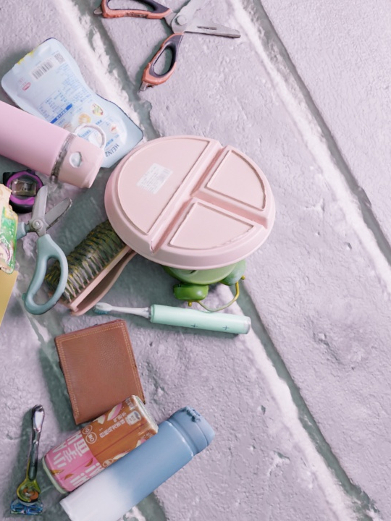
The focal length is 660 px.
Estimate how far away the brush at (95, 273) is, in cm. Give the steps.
Edge pixels: (61, 300), (124, 243)
Real size parallel to the image plane ≈ 11.5 cm
Apparent size = √((124 − 61)² + (300 − 243)²) = 85 px
Depth = focal length × real size / apparent size = 660 × 11.5 / 85 = 89.3 cm
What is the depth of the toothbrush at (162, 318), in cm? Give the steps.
Edge pixels: (94, 306), (251, 325)
Real size parallel to the image plane ≈ 21.9 cm
Apparent size = √((251 − 94)² + (325 − 306)²) = 158 px
Depth = focal length × real size / apparent size = 660 × 21.9 / 158 = 91.5 cm
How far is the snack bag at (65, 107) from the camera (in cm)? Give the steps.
Edge pixels: (23, 56), (119, 160)
Real size parallel to the image plane ≈ 19.6 cm
Apparent size = √((119 − 23)² + (160 − 56)²) = 142 px
Depth = focal length × real size / apparent size = 660 × 19.6 / 142 = 91.1 cm
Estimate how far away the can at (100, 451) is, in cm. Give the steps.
Edge pixels: (49, 478), (147, 410)
Real size parallel to the image plane ≈ 15.3 cm
Apparent size = √((147 − 49)² + (478 − 410)²) = 119 px
Depth = focal length × real size / apparent size = 660 × 15.3 / 119 = 84.9 cm
